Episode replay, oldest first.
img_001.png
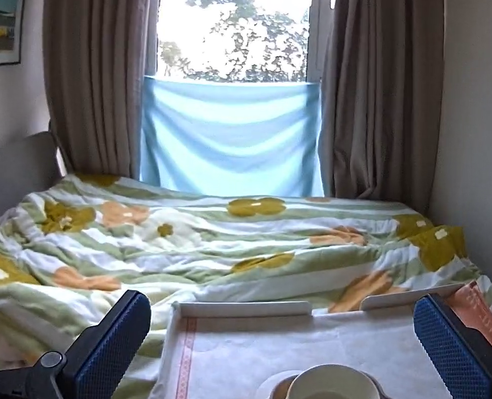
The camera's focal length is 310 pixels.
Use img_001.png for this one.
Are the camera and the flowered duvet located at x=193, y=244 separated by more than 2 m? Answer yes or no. no
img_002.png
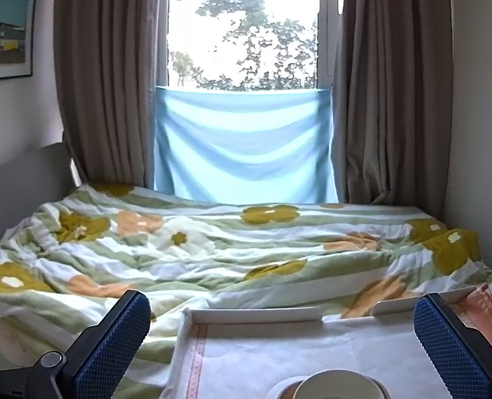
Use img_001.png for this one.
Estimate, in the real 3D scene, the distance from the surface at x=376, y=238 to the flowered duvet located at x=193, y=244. About 0.76 m, straight-line.
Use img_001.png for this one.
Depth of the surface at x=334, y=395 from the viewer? Somewhere near 0.35 m.
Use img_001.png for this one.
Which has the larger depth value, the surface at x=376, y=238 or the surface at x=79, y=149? The surface at x=79, y=149 is deeper.
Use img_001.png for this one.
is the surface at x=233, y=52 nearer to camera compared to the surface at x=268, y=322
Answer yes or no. no
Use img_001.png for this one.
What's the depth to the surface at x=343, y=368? I'd estimate 0.34 m.
